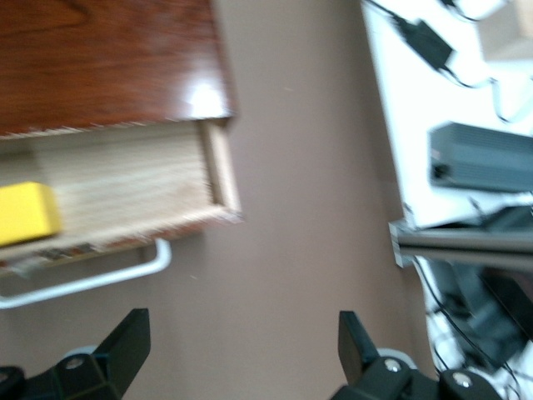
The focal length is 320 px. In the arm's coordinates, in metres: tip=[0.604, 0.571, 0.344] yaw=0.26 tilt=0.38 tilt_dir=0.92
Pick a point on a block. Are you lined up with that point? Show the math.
Block: at (26, 213)
Where the gripper would land: (191, 266)
Offset right in the picture ~ -0.162 m
Offset up in the picture ~ 0.066 m
Picture right, in the arm's axes = (cos(yaw), sin(yaw)) = (cos(0.26), sin(0.26)) = (0.966, 0.257)
Picture up, in the arm's axes = (-sin(yaw), cos(yaw)) = (-0.257, 0.966)
Move = offset right * picture right + offset up * picture up = -0.162 * (0.966, 0.257) + 0.066 * (-0.257, 0.966) = (-0.173, 0.022) m
New position = tip + move = (0.604, 0.571) + (-0.173, 0.022) = (0.431, 0.593) m
Length of the move = sqrt((-0.173)**2 + 0.022**2) = 0.174 m
Lined up (within 0.02 m)? 0.174 >= 0.02, so no
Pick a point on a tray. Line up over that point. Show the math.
Tray: at (125, 179)
Where the gripper would land: (191, 266)
Offset right in the picture ~ -0.085 m
Offset up in the picture ~ 0.108 m
Picture right, in the arm's axes = (cos(yaw), sin(yaw)) = (cos(0.26), sin(0.26)) = (0.966, 0.257)
Picture up, in the arm's axes = (-sin(yaw), cos(yaw)) = (-0.257, 0.966)
Move = offset right * picture right + offset up * picture up = -0.085 * (0.966, 0.257) + 0.108 * (-0.257, 0.966) = (-0.110, 0.082) m
New position = tip + move = (0.604, 0.571) + (-0.110, 0.082) = (0.494, 0.653) m
Length of the move = sqrt((-0.110)**2 + 0.082**2) = 0.137 m
Lined up before moving (within 0.02 m)? 0.137 >= 0.02, so no
